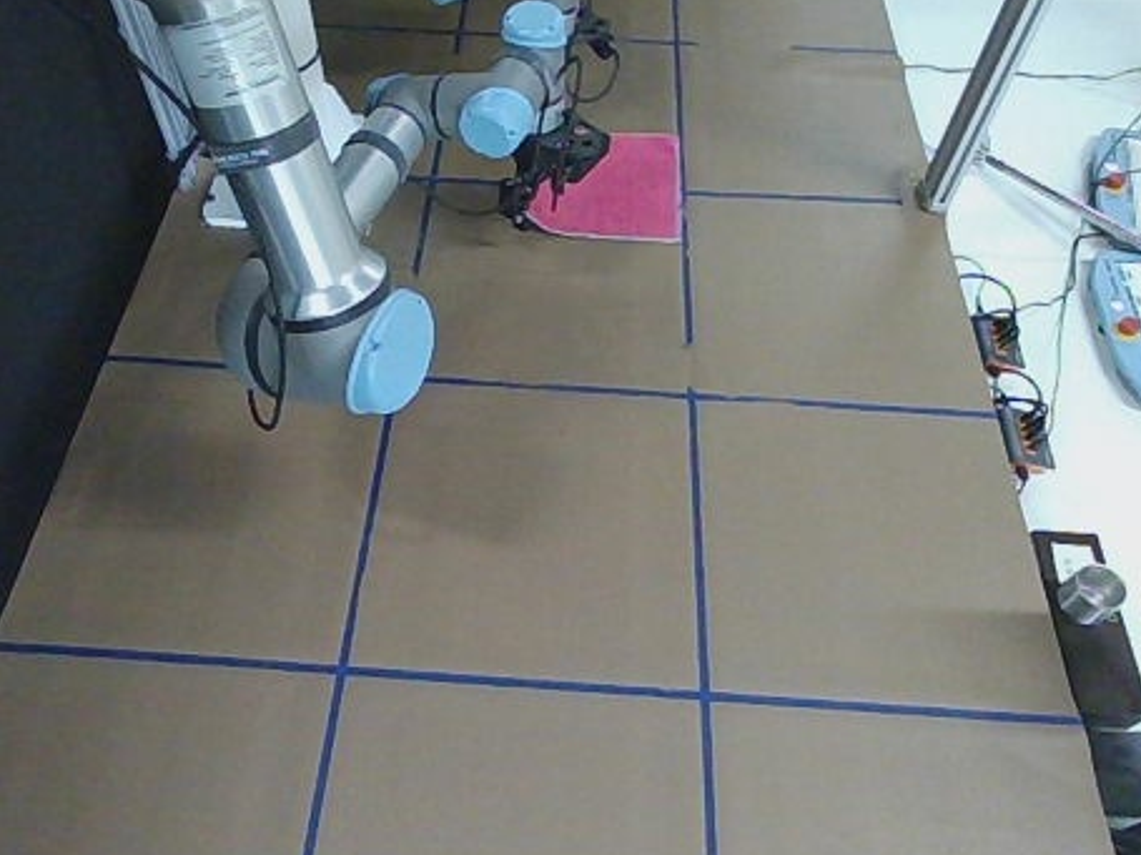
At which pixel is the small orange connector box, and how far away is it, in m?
(996, 332), 1.380 m
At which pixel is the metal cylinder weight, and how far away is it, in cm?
(1089, 595), 107.6 cm
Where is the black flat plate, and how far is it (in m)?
(1102, 660), 1.066 m
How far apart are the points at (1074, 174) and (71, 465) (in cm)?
170.1
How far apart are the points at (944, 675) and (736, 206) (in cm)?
76.1
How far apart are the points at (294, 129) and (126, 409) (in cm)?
64.7
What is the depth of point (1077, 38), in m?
1.875
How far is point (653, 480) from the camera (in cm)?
116.2
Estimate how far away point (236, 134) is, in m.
0.707
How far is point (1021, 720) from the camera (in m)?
0.985
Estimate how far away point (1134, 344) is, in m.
1.376
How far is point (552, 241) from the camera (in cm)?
139.9
